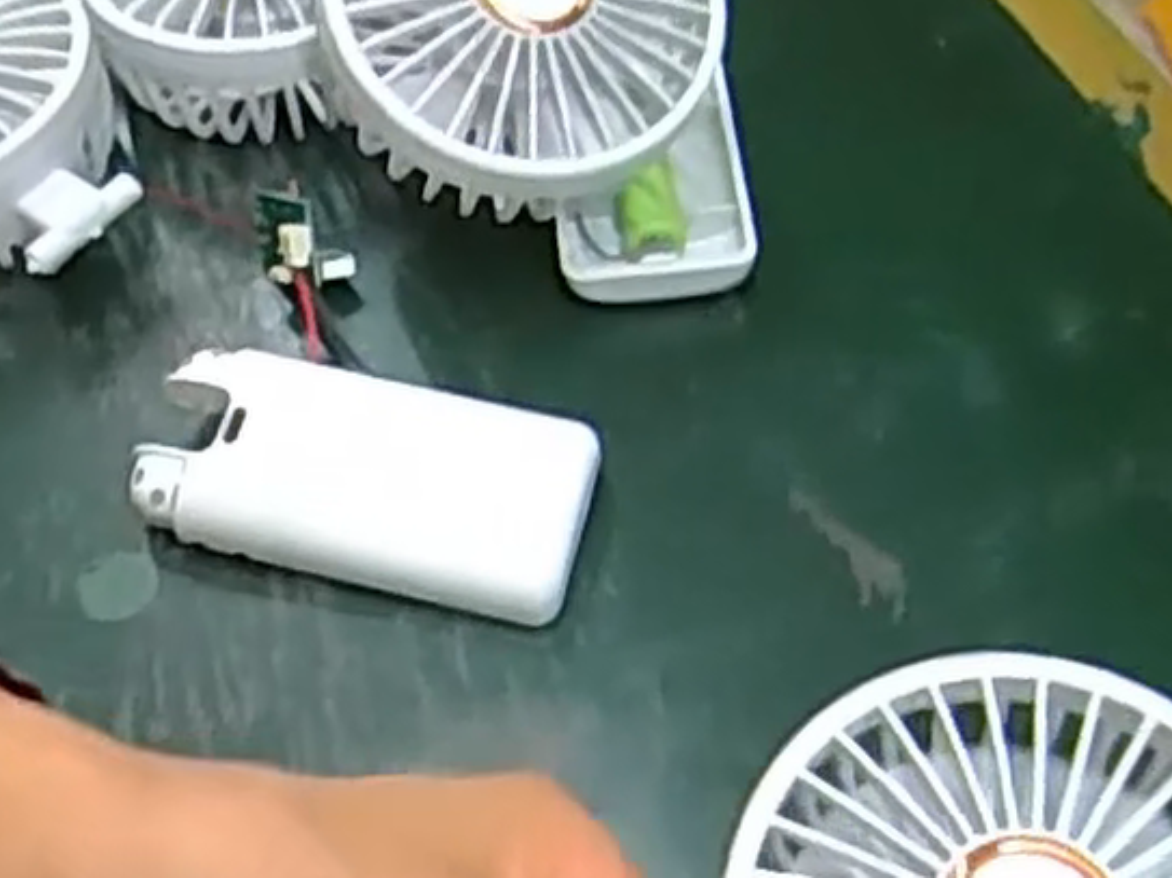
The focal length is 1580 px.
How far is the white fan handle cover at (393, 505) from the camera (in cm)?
32.9
